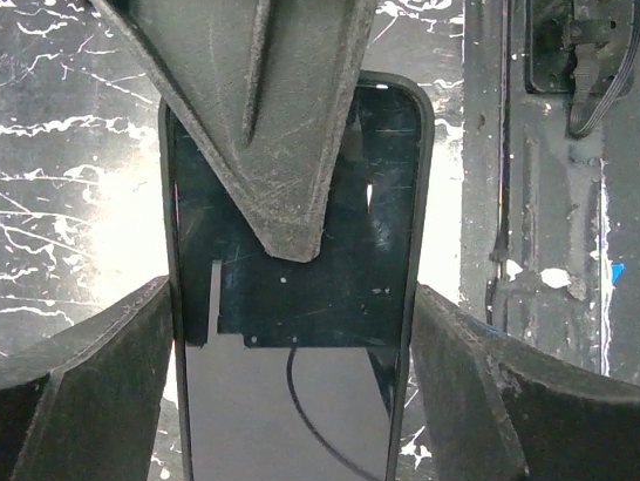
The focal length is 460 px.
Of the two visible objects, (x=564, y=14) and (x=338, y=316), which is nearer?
(x=338, y=316)

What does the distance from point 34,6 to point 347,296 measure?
0.368 metres

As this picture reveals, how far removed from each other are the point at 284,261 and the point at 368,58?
0.811 feet

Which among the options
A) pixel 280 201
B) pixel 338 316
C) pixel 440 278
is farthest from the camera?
pixel 440 278

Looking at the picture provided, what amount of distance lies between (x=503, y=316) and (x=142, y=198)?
10.57 inches

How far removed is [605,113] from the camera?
0.325 metres

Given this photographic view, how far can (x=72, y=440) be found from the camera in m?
0.078

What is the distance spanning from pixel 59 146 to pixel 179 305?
0.266 metres

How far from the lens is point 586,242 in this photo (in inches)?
12.64

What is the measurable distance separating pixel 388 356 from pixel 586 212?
246 mm

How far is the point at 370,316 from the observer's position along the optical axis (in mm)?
142

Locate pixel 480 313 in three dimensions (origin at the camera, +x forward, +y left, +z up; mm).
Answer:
(321, -110, -50)

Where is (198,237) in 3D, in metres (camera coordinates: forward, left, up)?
(0.132, 0.035, 0.001)

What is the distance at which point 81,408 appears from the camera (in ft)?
0.265

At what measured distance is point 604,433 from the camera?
0.054 meters

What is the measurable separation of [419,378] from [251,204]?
0.069 m

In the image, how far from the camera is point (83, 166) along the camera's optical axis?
33.2cm

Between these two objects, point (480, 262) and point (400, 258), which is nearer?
point (400, 258)

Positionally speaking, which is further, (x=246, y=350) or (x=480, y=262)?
(x=480, y=262)

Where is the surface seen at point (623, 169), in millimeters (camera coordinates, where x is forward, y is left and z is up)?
(322, -209, 49)

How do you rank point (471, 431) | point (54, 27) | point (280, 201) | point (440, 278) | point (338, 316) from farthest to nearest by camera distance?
point (54, 27) → point (440, 278) → point (338, 316) → point (280, 201) → point (471, 431)

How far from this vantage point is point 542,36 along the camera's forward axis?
12.94 inches

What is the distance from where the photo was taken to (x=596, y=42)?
322 millimetres
